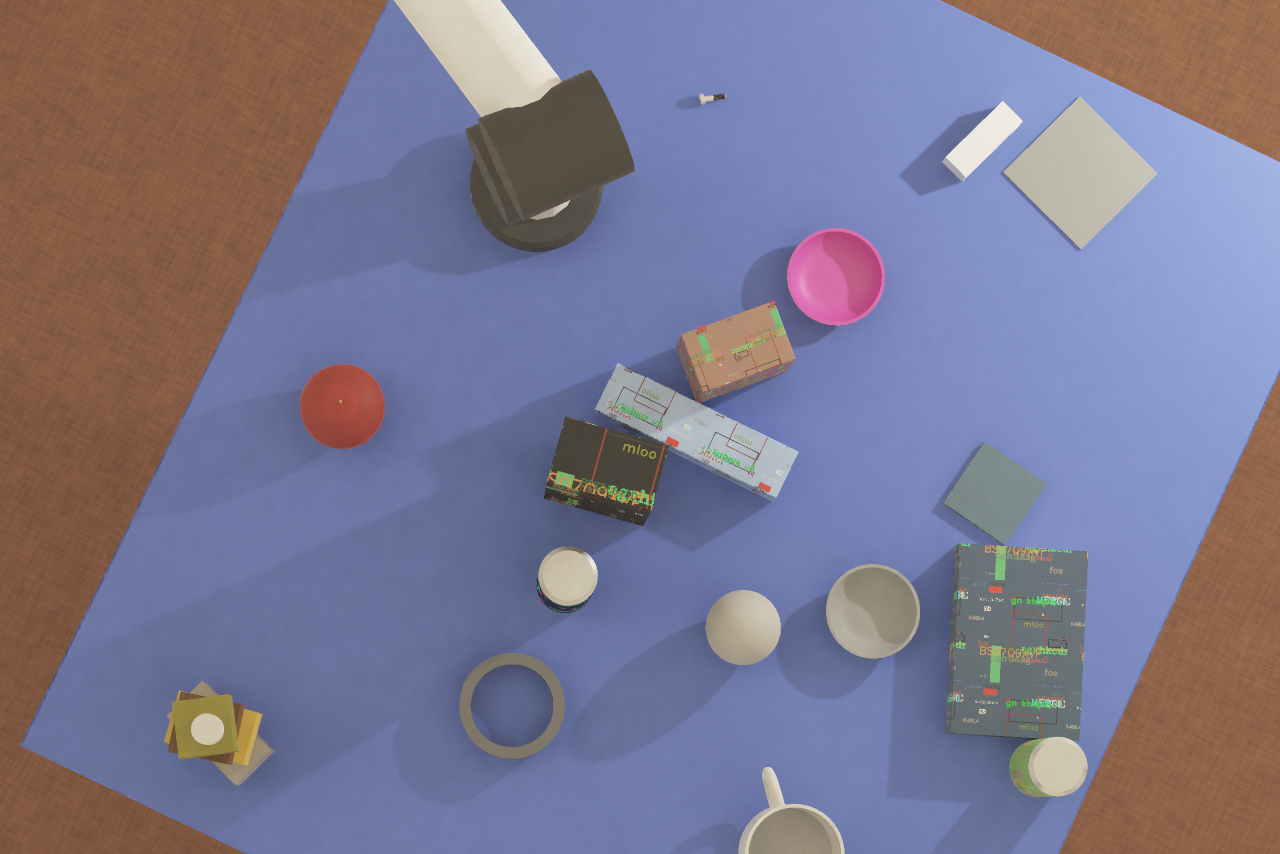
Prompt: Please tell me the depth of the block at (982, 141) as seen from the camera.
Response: About 3.55m.

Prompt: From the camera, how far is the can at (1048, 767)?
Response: About 3.39m.

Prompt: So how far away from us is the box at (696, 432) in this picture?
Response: About 3.50m.

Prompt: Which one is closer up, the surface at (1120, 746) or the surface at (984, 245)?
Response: The surface at (984, 245).

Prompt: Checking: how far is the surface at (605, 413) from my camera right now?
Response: About 3.50m.

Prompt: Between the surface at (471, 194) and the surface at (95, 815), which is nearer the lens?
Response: The surface at (471, 194).

